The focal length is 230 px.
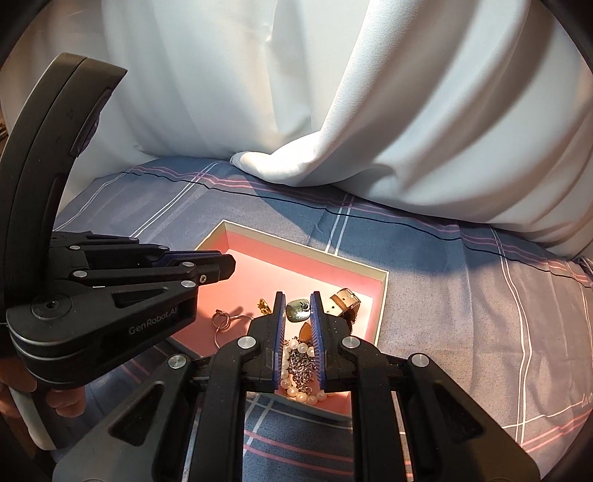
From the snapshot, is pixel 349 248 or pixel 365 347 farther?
pixel 349 248

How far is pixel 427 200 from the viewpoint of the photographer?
0.264m

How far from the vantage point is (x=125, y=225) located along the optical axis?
340mm

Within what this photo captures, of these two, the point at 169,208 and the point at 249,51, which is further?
the point at 169,208

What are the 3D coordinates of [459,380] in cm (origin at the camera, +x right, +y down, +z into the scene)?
(17.3, 14.8, 15.9)

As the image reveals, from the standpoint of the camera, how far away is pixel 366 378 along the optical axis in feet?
0.190

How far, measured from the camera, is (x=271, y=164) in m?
0.315

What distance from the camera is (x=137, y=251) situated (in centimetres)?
12.1

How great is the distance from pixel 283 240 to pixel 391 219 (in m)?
0.192

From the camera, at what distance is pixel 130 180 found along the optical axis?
47.5cm

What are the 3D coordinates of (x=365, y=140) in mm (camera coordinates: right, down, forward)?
(78, -111, 229)

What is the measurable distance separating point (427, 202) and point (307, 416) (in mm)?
285

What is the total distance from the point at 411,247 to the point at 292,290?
0.181m

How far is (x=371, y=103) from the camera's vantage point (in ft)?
0.559

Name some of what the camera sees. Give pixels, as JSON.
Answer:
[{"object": "metal chain", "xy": [300, 365]}, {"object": "pearl strand", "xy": [297, 386]}]

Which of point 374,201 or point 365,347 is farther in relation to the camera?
point 374,201

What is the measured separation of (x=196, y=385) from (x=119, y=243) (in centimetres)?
11.4

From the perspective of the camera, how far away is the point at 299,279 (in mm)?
270
